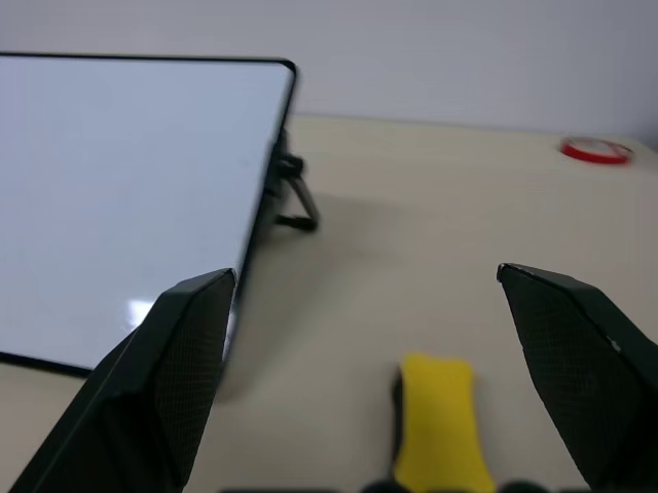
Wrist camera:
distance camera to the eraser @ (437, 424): 179 mm
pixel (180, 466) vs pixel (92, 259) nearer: Pixel (180, 466)
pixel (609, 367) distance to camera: 65 mm
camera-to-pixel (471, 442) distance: 172 mm
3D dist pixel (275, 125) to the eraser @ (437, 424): 184 mm
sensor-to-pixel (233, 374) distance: 215 mm
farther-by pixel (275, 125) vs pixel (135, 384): 186 mm
